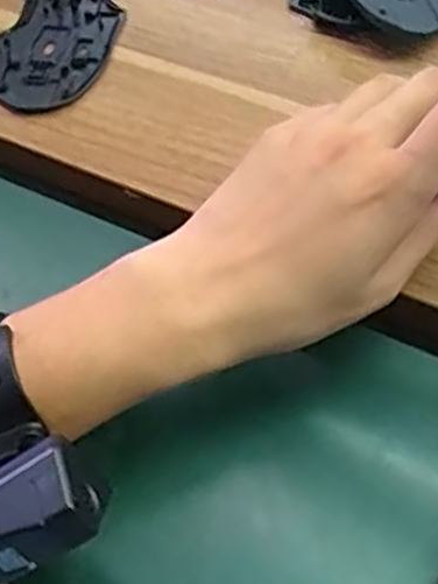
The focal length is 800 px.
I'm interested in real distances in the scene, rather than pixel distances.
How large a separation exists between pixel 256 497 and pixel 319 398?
0.054 meters

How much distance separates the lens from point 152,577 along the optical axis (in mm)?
329

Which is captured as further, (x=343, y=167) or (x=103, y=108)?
(x=103, y=108)

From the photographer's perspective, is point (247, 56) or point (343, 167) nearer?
point (343, 167)

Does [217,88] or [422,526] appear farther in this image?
[217,88]

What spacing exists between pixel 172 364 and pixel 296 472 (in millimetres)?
87

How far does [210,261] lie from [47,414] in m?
0.084

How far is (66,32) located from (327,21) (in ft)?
0.512

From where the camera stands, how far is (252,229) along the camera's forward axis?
1.008 feet

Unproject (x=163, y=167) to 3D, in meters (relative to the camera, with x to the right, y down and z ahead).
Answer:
(-0.028, -0.064, 0.407)

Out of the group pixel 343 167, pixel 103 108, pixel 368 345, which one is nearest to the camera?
pixel 343 167

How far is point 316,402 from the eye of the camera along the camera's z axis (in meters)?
0.372

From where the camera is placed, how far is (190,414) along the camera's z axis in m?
0.371

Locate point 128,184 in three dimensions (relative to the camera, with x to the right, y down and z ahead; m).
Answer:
(-0.046, -0.054, 0.400)

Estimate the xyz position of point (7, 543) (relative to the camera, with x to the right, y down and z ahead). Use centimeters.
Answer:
(-7.1, 8.4, 27.6)

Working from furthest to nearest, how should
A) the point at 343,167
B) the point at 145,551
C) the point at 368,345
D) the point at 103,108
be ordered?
the point at 103,108 > the point at 368,345 > the point at 145,551 > the point at 343,167

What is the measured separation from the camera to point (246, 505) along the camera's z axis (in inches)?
13.62

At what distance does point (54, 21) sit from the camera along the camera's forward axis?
472 mm

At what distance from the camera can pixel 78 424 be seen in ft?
1.024

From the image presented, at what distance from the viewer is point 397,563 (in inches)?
13.13

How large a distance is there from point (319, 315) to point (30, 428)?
11.7 cm

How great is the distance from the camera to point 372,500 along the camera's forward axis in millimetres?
346
